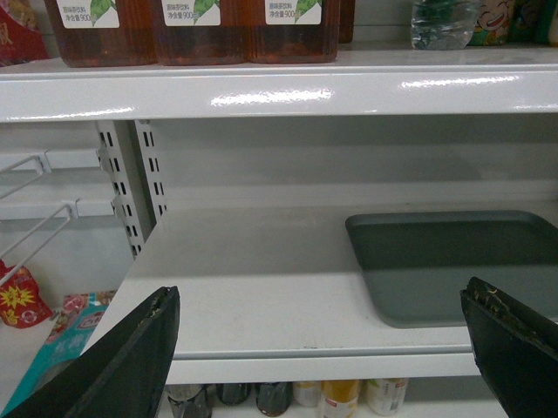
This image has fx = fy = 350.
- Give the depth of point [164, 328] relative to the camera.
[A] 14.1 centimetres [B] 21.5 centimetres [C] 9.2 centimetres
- C
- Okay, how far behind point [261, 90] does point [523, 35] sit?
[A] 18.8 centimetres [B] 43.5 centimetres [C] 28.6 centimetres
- A
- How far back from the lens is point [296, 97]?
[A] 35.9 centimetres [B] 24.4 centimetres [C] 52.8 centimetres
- B
